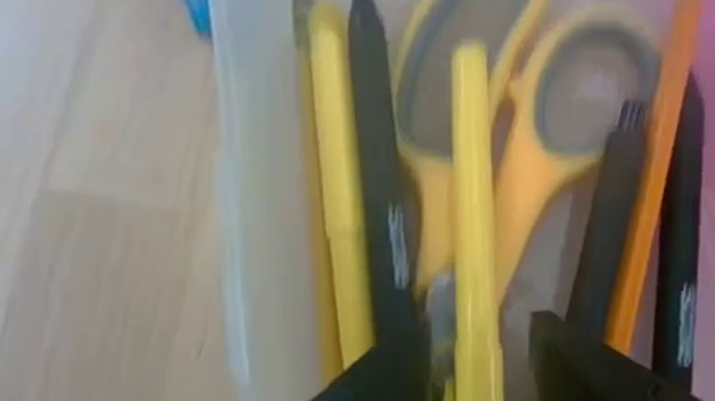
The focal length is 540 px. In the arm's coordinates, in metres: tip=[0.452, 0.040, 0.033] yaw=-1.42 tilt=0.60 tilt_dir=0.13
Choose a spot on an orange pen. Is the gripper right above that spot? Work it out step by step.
Orange pen: pixel (650, 209)
Going straight down, the gripper lands at: (476, 352)
Error right in the picture ≈ 0.045 m
Error up in the picture ≈ 0.036 m
Picture right, in the arm's axes = (cos(yaw), sin(yaw)) = (cos(-1.42), sin(-1.42)) = (0.150, -0.989)
Picture up, in the arm's axes = (-sin(yaw), cos(yaw)) = (0.989, 0.150)
Move = error right × picture right + error up × picture up = 0.045 × (0.150, -0.989) + 0.036 × (0.989, 0.150) = (0.042, -0.039) m
Target = tip + move = (0.452, 0.040) + (0.042, -0.039) = (0.494, 0.001) m
Distance to move = √(0.042² + (-0.039)²) = 0.057 m
Lined up (within 0.02 m)? 0.057 ≥ 0.02, so no
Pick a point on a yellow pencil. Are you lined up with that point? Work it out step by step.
Yellow pencil: pixel (474, 275)
Going straight down, the gripper lands at: (476, 352)
Error right in the picture ≈ -0.001 m
Error up in the picture ≈ 0.018 m
Picture right, in the arm's axes = (cos(yaw), sin(yaw)) = (cos(-1.42), sin(-1.42)) = (0.150, -0.989)
Picture up, in the arm's axes = (-sin(yaw), cos(yaw)) = (0.989, 0.150)
Move = error right × picture right + error up × picture up = -0.001 × (0.150, -0.989) + 0.018 × (0.989, 0.150) = (0.018, 0.004) m
Target = tip + move = (0.452, 0.040) + (0.018, 0.004) = (0.470, 0.044) m
Distance to move = √(0.018² + 0.004²) = 0.018 m
Lined up (within 0.02 m)? 0.018 < 0.02, so yes
